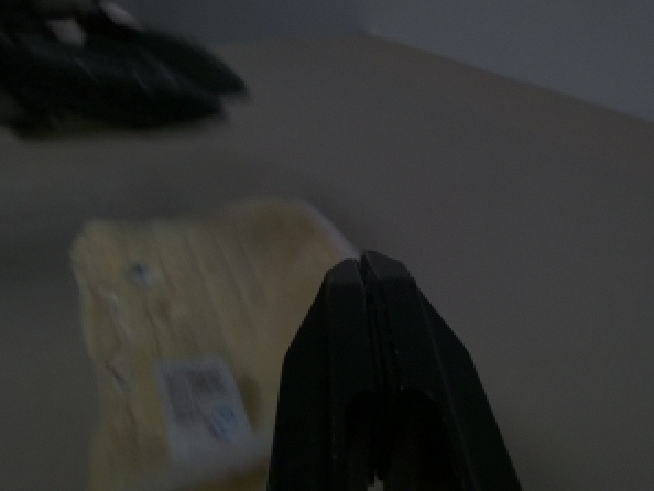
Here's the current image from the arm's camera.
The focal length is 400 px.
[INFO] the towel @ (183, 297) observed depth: 0.192 m
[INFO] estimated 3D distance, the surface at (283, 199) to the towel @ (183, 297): 0.133 m
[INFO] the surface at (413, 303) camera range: 0.071 m
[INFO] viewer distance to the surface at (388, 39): 0.809 m
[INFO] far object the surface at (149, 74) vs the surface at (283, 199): the surface at (283, 199)
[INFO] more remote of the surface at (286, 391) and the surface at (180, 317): the surface at (180, 317)
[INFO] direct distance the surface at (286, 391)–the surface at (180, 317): 0.136 m
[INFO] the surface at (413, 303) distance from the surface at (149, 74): 0.114 m
